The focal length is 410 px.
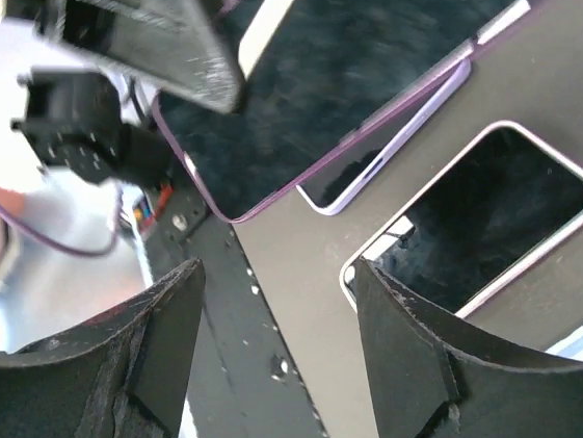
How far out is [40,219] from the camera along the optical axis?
2.131 feet

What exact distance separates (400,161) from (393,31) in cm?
17.1

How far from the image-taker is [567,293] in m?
0.214

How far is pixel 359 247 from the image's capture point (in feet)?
0.972

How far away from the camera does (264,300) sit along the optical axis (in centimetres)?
33.8

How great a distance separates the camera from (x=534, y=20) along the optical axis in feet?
0.839

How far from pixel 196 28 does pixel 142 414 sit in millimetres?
129

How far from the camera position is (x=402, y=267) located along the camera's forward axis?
261 millimetres

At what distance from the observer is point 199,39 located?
5.94 inches

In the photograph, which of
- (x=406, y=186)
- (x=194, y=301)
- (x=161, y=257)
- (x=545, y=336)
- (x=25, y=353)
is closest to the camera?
(x=25, y=353)

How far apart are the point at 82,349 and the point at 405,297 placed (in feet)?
0.246

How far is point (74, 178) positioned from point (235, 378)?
1.440ft

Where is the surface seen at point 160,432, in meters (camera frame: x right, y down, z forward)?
(-0.033, 0.053, 0.102)

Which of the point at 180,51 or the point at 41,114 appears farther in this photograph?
the point at 41,114

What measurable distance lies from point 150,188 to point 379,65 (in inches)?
14.18

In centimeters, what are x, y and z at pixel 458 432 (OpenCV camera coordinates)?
(2.6, 3.3, 6.3)

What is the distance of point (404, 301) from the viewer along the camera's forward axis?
0.337ft

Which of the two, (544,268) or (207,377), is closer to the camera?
(544,268)

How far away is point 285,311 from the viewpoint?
32.3cm

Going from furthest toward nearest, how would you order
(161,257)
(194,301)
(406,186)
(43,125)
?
(161,257)
(43,125)
(406,186)
(194,301)

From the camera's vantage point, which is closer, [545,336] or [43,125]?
[545,336]

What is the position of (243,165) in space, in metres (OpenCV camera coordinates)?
(-0.019, -0.021, 0.164)

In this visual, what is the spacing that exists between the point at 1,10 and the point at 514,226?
0.260 meters
